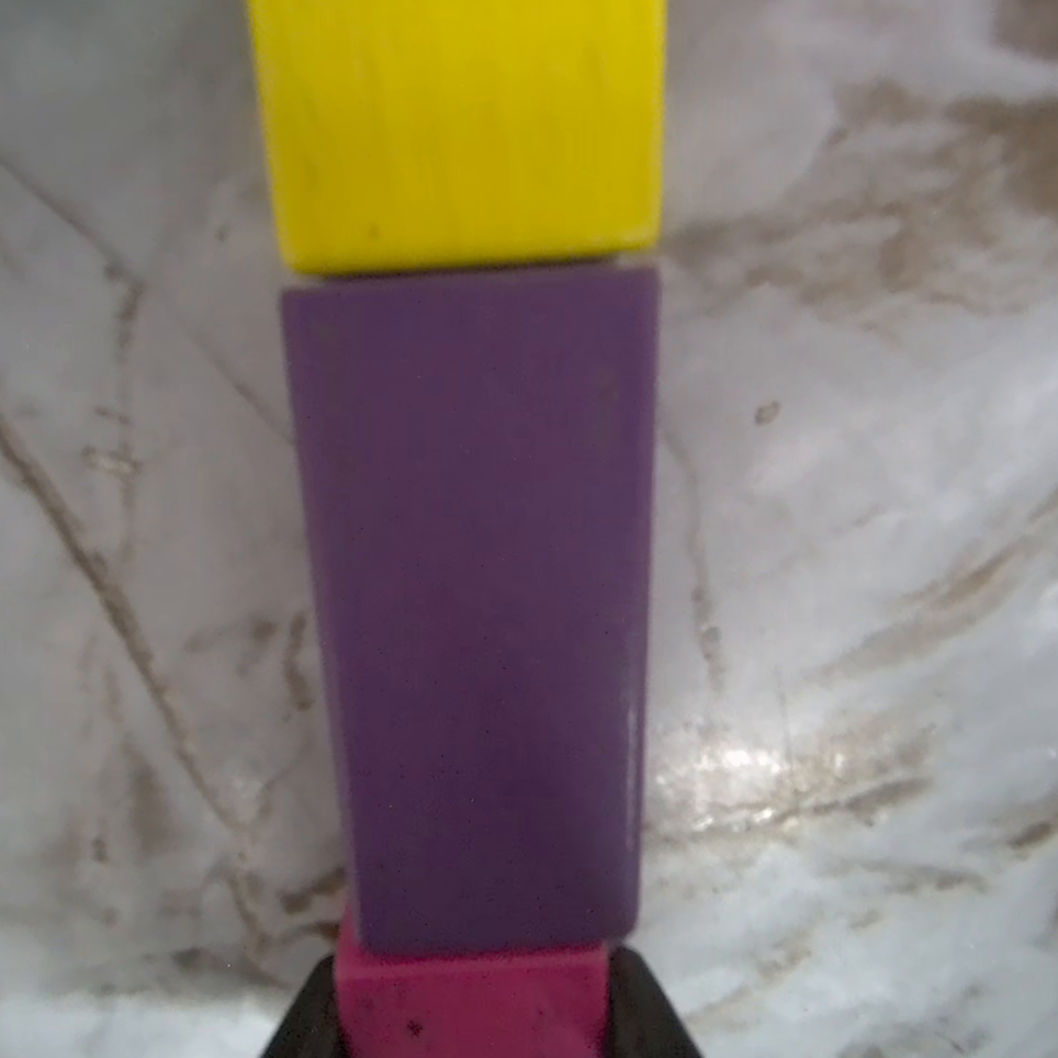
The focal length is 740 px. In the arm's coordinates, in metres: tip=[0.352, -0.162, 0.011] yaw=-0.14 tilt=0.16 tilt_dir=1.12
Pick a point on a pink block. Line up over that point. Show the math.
Pink block: pixel (469, 1035)
Going straight down, the gripper lands at: (481, 986)
Offset right in the picture ≈ -0.001 m
Offset up in the picture ≈ 0.009 m (measured parallel to the ground, though from here the point appears below the landing spot)
Picture right, in the arm's axes = (cos(yaw), sin(yaw)) = (cos(-0.14), sin(-0.14)) = (0.990, -0.140)
Picture up, in the arm's axes = (-sin(yaw), cos(yaw)) = (0.140, 0.990)
Move = offset right · picture right + offset up · picture up = -0.001 · (0.990, -0.140) + 0.009 · (0.140, 0.990) = (0.000, 0.009) m
New position = tip + move = (0.352, -0.162) + (0.000, 0.009) = (0.352, -0.153) m
Length of the move = √(0.000² + 0.009²) = 0.009 m
Lined up before moving (within 0.02 m)? 0.009 < 0.02, so yes
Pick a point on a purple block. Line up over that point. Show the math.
Purple block: pixel (473, 616)
Going straight down, the gripper lands at: (481, 986)
Offset right in the picture ≈ -0.001 m
Offset up in the picture ≈ 0.053 m
Picture right, in the arm's axes = (cos(yaw), sin(yaw)) = (cos(-0.14), sin(-0.14)) = (0.990, -0.140)
Picture up, in the arm's axes = (-sin(yaw), cos(yaw)) = (0.140, 0.990)
Move = offset right · picture right + offset up · picture up = -0.001 · (0.990, -0.140) + 0.053 · (0.140, 0.990) = (0.006, 0.053) m
New position = tip + move = (0.352, -0.162) + (0.006, 0.053) = (0.358, -0.109) m
Length of the move = √(0.006² + 0.053²) = 0.053 m
Lined up before moving (within 0.02 m)? 0.053 ≥ 0.02, so no
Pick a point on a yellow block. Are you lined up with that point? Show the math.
Yellow block: pixel (449, 67)
Going straight down, the gripper lands at: (481, 986)
Offset right in the picture ≈ -0.003 m
Offset up in the picture ≈ 0.092 m
Picture right, in the arm's axes = (cos(yaw), sin(yaw)) = (cos(-0.14), sin(-0.14)) = (0.990, -0.140)
Picture up, in the arm's axes = (-sin(yaw), cos(yaw)) = (0.140, 0.990)
Move = offset right · picture right + offset up · picture up = -0.003 · (0.990, -0.140) + 0.092 · (0.140, 0.990) = (0.010, 0.091) m
New position = tip + move = (0.352, -0.162) + (0.010, 0.091) = (0.362, -0.071) m
Length of the move = √(0.010² + 0.091²) = 0.092 m
Lined up (within 0.02 m)? 0.092 ≥ 0.02, so no
